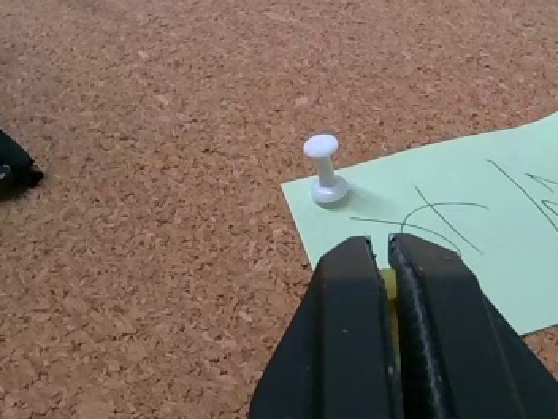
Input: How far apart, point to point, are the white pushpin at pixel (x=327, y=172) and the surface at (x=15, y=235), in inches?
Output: 2.5 inches
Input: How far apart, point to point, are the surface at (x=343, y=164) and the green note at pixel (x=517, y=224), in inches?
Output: 1.5 inches
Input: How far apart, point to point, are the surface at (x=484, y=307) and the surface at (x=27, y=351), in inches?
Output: 3.0 inches
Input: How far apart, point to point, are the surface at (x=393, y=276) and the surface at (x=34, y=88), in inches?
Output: 4.8 inches
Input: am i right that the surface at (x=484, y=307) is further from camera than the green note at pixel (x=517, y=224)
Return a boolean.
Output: false
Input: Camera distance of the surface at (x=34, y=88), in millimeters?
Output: 169 millimeters
